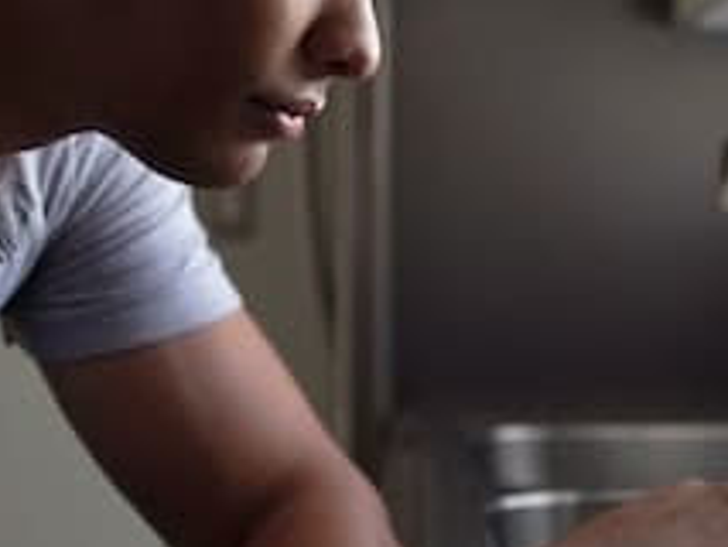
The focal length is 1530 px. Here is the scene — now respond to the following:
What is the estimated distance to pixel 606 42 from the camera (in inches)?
82.8

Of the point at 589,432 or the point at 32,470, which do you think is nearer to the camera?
the point at 589,432

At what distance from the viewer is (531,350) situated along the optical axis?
2122 millimetres

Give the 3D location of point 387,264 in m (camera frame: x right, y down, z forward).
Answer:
(0.03, -0.01, 2.13)

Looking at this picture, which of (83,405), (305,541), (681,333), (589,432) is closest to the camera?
(305,541)

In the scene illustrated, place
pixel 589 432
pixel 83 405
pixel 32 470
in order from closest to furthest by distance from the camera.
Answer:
pixel 83 405 < pixel 589 432 < pixel 32 470

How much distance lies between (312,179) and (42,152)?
1.69 meters

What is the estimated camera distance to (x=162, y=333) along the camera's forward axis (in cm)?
108

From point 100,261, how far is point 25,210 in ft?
0.36

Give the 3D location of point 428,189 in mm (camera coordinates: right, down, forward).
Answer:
(92, -116, 2144)

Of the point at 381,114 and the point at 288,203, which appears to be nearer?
the point at 381,114

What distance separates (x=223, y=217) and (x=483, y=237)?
1120 millimetres

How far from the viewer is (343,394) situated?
7.41ft

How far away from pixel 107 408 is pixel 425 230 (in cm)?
110

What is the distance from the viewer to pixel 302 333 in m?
3.05

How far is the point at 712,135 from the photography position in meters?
2.08

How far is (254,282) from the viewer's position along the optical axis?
125 inches

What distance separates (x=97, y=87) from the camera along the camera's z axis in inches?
30.6

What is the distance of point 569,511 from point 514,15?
3.17 ft

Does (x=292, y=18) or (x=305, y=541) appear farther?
(x=305, y=541)

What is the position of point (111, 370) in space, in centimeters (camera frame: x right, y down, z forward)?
(-17, 7, 108)

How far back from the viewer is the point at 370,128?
2.12 meters

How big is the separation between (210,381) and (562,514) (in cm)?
40
